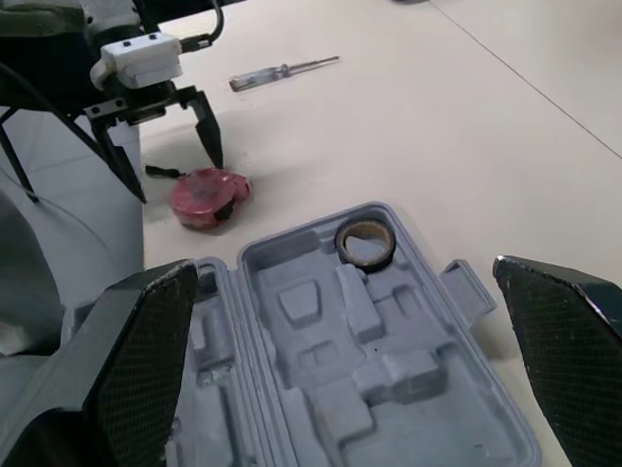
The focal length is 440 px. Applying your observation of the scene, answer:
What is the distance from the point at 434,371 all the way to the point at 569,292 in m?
0.191

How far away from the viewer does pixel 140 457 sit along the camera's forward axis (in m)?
0.068

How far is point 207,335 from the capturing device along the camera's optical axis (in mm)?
297

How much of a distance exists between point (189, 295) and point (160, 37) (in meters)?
0.299

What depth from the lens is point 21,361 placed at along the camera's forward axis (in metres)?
0.379

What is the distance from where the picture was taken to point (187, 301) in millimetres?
94

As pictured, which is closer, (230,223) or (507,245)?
(507,245)

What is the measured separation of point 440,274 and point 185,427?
0.184 m

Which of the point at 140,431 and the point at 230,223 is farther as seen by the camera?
the point at 230,223

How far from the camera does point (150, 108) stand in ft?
1.238

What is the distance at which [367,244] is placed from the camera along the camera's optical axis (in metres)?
0.325

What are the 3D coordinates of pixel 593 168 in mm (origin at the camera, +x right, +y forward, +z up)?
(225, 347, 52)

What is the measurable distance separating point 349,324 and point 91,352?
0.230m

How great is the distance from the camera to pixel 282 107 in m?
0.474

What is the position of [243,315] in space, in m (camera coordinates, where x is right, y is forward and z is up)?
(-0.045, 0.292, -0.054)

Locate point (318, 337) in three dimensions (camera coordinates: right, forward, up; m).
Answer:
(0.005, 0.287, -0.068)

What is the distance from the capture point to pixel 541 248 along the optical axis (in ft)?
0.998

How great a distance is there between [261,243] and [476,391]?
0.174 metres

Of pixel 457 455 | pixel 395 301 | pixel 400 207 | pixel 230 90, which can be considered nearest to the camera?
pixel 457 455

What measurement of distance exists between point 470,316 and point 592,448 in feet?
0.645

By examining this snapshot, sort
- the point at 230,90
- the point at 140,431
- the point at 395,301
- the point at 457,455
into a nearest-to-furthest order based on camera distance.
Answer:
1. the point at 140,431
2. the point at 457,455
3. the point at 395,301
4. the point at 230,90

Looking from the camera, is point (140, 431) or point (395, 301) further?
point (395, 301)

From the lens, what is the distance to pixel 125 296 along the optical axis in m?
0.073
